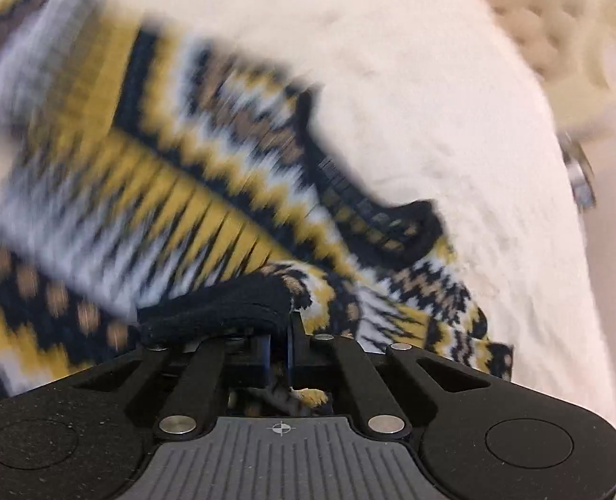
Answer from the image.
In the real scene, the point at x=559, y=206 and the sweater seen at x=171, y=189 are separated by 0.988 meters, point to point.
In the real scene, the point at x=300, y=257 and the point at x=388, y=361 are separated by 0.124 meters, point to point.
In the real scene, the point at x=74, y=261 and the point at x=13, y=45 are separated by 0.127 meters, point to point.
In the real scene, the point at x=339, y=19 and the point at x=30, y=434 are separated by 0.413 meters, point to point.
